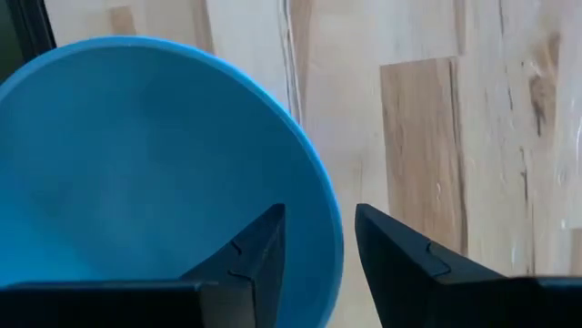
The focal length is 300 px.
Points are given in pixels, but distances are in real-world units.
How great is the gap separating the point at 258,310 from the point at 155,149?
0.098 m

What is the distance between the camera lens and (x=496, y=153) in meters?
0.161

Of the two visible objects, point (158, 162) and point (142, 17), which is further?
point (142, 17)

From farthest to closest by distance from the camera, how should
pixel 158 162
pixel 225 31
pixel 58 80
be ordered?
1. pixel 225 31
2. pixel 158 162
3. pixel 58 80

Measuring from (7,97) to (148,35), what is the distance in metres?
0.080

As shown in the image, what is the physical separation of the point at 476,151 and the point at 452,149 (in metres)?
0.013

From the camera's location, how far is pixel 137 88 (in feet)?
0.381

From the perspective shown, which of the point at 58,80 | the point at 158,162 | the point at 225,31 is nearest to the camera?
the point at 58,80

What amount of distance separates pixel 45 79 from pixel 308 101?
114 mm

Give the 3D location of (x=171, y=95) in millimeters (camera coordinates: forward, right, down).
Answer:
(119, -50, -28)

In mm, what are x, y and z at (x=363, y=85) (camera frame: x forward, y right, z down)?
(160, 37, -43)

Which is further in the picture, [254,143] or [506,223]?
[506,223]

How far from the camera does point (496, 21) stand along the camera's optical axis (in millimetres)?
146

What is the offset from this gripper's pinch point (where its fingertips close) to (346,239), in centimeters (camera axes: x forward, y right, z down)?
(7.3, 2.1, 2.7)

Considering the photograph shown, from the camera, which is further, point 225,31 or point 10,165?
point 225,31

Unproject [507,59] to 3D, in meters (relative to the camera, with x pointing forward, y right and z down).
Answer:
(0.149, 0.109, -0.054)

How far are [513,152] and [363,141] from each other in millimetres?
81

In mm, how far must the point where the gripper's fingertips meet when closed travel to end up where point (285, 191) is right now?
23

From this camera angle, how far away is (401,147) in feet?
0.543

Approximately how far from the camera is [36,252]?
0.127 m

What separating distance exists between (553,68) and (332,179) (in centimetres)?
12.6

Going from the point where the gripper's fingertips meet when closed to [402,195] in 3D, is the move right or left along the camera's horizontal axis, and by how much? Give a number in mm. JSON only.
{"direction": "right", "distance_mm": 52}

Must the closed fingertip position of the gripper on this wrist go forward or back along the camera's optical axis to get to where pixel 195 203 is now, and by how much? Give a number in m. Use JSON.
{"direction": "forward", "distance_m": 0.034}

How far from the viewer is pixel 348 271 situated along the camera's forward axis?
7.39 inches

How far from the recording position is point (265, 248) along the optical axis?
2.77 inches

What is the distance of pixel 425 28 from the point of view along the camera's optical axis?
15.0 cm

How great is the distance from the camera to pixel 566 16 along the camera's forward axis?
0.467ft
